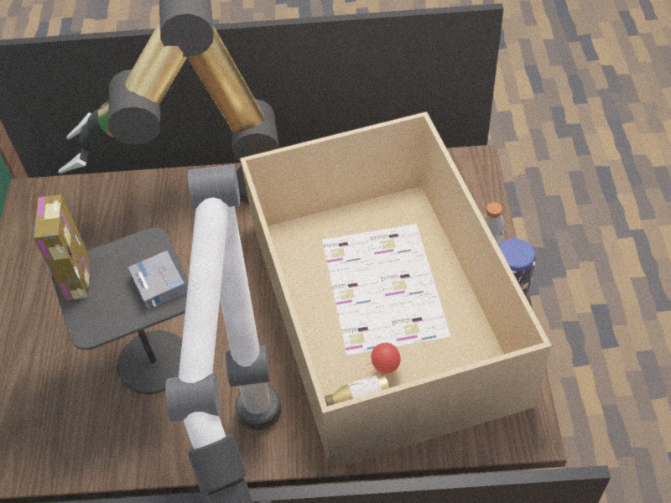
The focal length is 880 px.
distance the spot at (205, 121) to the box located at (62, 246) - 79 centimetres
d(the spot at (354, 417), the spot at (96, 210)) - 88 centimetres
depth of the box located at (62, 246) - 141 centimetres
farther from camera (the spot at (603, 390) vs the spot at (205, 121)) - The spot at (603, 390)
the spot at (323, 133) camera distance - 218 centimetres
